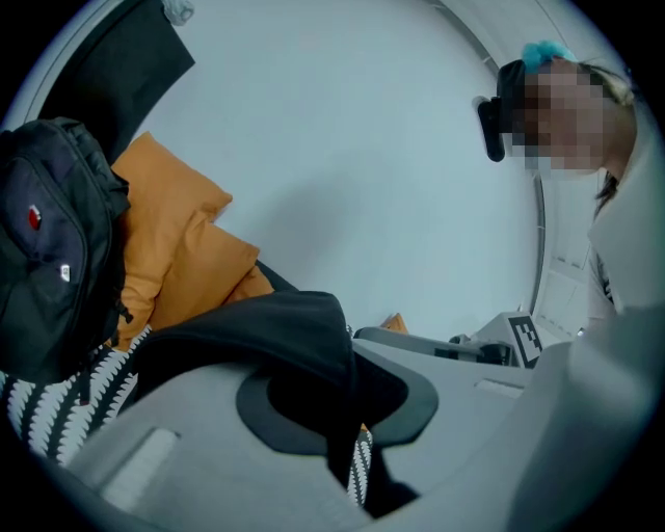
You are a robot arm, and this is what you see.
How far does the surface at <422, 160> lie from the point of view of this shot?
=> about 53.7 cm
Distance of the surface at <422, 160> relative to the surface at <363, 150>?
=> about 27.6 cm
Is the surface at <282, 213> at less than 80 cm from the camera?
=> yes
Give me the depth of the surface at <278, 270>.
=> about 53.8 cm
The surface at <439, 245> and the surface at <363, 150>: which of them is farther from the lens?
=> the surface at <439, 245>
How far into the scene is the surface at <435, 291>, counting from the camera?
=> about 77.2 cm
